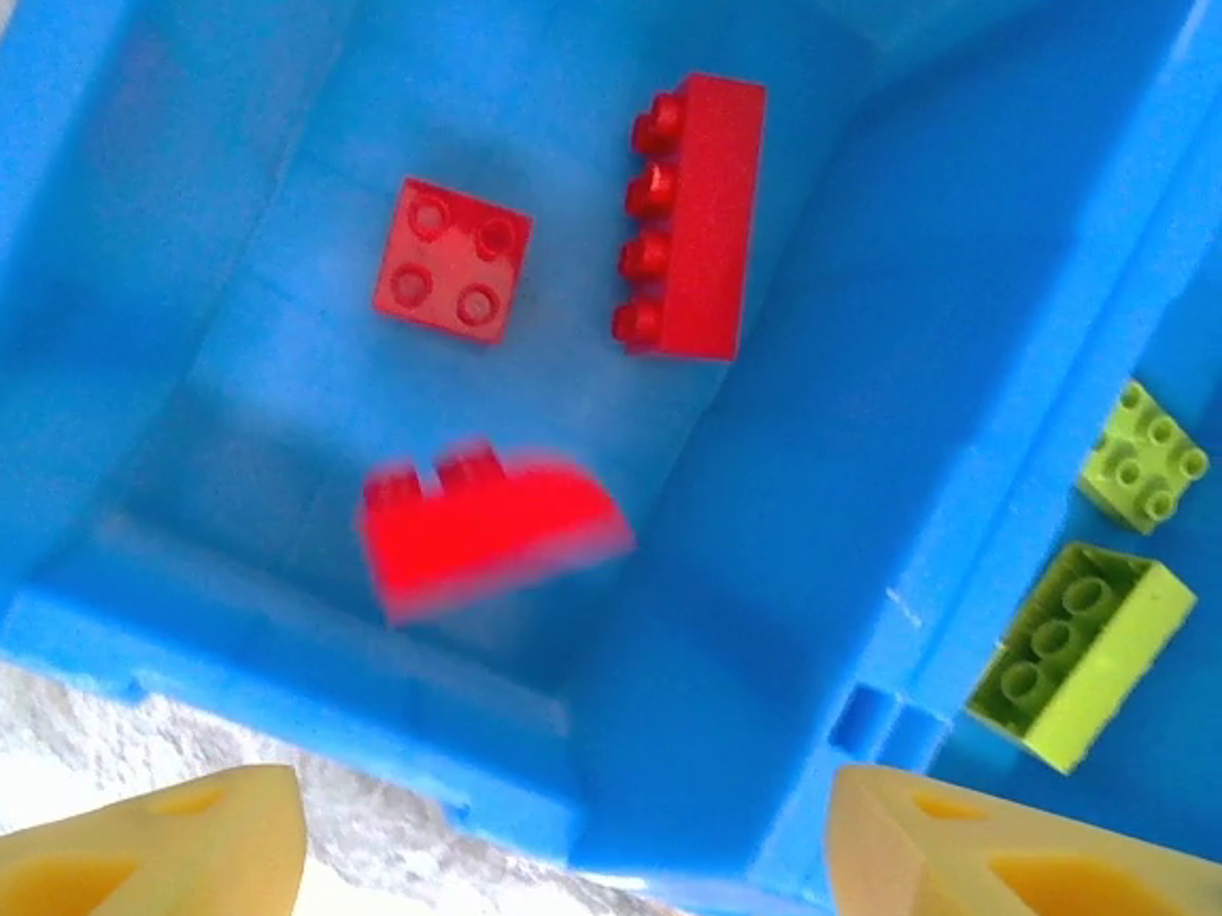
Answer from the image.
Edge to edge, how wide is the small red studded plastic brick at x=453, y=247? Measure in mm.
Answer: 31 millimeters
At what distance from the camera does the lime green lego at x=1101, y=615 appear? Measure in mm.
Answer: 239 millimeters
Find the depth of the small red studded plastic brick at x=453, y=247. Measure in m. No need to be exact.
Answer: 0.19 meters
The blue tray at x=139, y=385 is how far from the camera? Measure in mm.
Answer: 176 millimeters
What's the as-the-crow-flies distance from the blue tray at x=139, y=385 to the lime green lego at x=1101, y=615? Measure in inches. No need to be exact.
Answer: 10 inches
